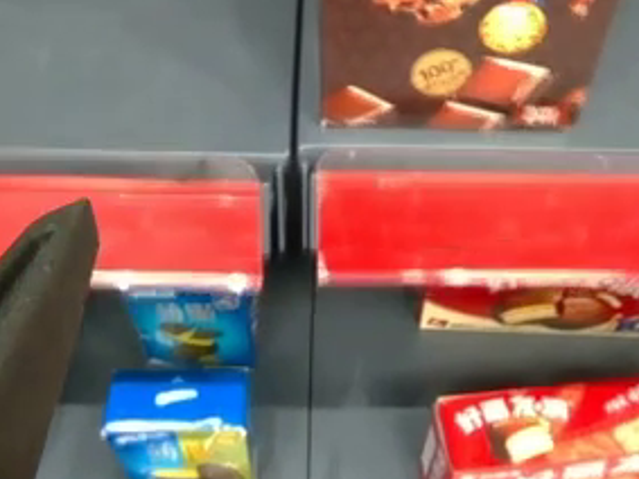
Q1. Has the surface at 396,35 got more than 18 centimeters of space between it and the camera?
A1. yes

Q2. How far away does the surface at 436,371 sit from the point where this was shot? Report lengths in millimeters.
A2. around 658 millimeters

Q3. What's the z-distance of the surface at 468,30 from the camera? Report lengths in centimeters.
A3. around 23.7 centimeters

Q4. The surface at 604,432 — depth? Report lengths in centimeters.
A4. around 51.5 centimeters

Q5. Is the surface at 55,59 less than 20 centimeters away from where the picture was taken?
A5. no

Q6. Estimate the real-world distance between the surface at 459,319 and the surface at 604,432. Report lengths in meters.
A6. around 0.187 meters

